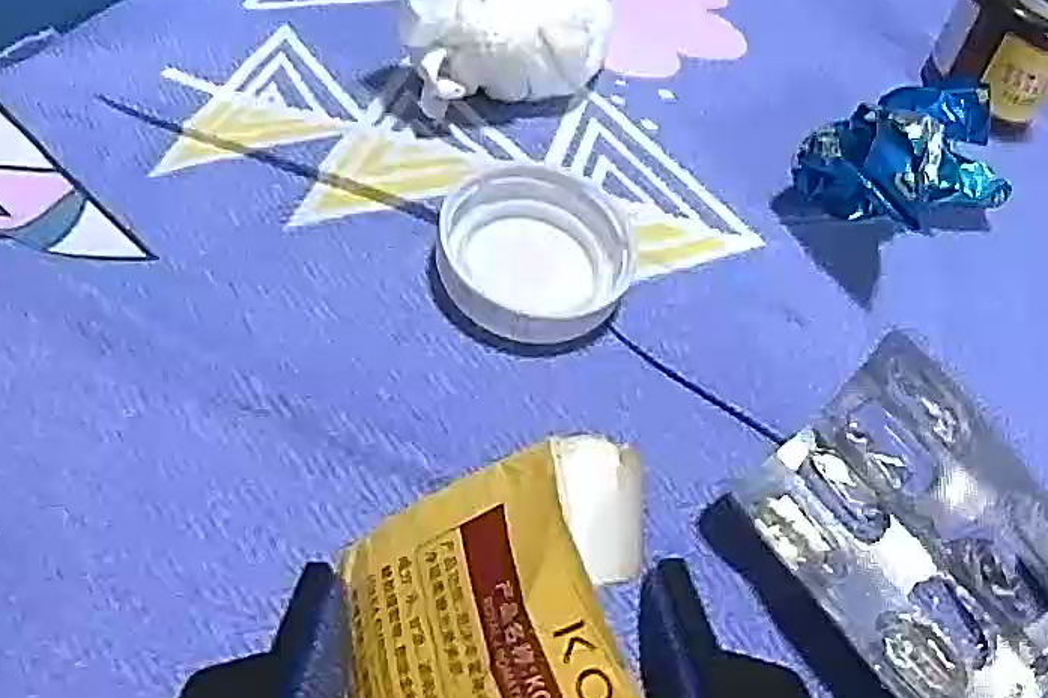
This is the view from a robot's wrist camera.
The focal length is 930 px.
Question: Under the convention that brightness falls off with distance from the lens in a depth image, which object shows up more brightly, the crumpled yellow wrapper at 498,688 or the white tissue ball?
A. the white tissue ball B. the crumpled yellow wrapper
Answer: B. the crumpled yellow wrapper

Question: If a cursor moved straight across the picture from left to right, would it pass the crumpled blue foil wrapper at 896,157 before the white tissue ball?
A. yes B. no
Answer: B. no

Question: If I tell a helper to swap the white tissue ball with the crumpled blue foil wrapper at 896,157, in which direction would they carry the crumpled blue foil wrapper at 896,157 across the image, left or right?
A. left B. right
Answer: A. left

Question: Is it true that the white tissue ball is closer to the camera than the crumpled yellow wrapper at 498,688?
A. yes B. no
Answer: B. no

